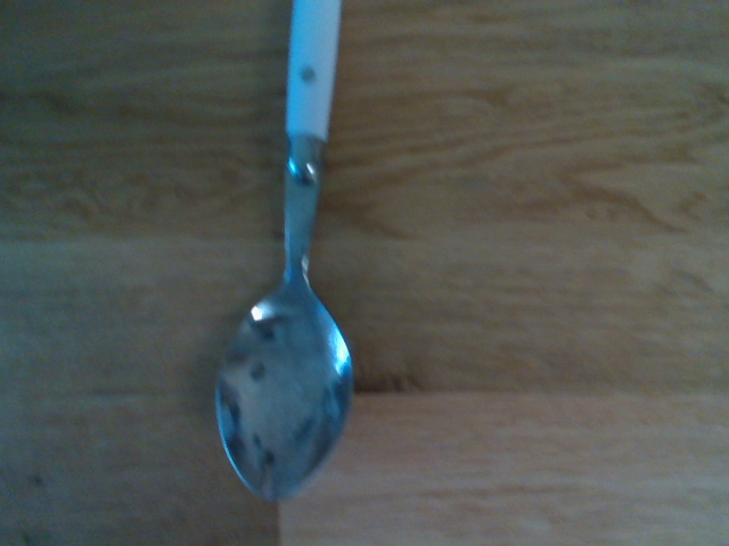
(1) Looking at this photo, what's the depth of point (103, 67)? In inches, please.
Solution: About 10.0 in.
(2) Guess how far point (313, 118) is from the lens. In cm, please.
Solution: About 23.9 cm.
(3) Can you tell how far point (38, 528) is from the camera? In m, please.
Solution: About 0.249 m.
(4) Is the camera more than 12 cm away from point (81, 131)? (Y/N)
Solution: Y.
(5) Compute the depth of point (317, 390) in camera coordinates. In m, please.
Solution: About 0.237 m.
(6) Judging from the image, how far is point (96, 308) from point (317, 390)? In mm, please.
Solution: About 85 mm.
